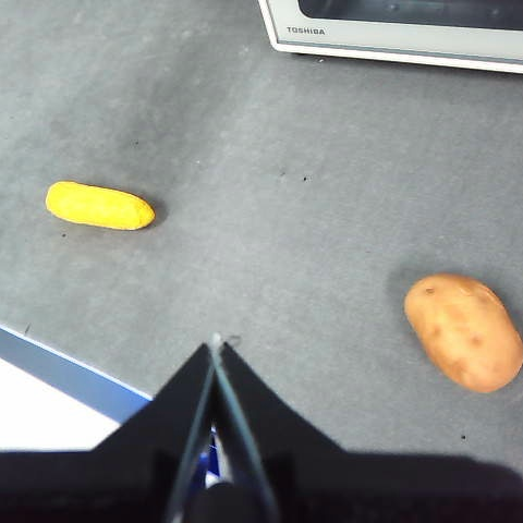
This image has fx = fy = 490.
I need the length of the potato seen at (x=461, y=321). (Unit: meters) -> 0.09
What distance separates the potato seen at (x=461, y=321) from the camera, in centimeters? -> 34
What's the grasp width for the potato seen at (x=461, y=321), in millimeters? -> 60
